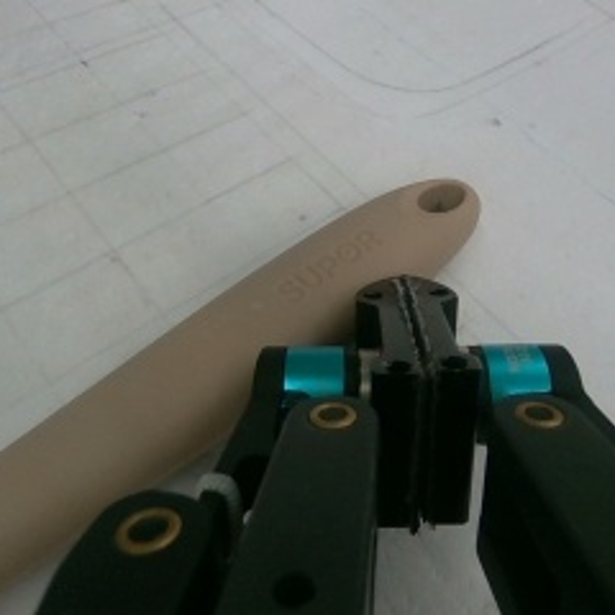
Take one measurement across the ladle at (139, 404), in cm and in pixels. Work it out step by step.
True size ≈ 1.7 cm
Endpoints: (116, 371), (182, 465)
Size in the image = √((182 − 116)² + (465 − 371)²) = 115 px
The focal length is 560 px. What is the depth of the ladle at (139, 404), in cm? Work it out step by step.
Distance = focal length × true size / size in the image = 560 × 1.7 / 115 = 8.3 cm
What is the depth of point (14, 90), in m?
0.137
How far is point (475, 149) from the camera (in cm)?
14.5
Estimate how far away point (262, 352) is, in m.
0.079
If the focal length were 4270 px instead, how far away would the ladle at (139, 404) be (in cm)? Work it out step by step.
Distance = focal length × true size / size in the image = 4270 × 1.7 / 115 = 63.1 cm
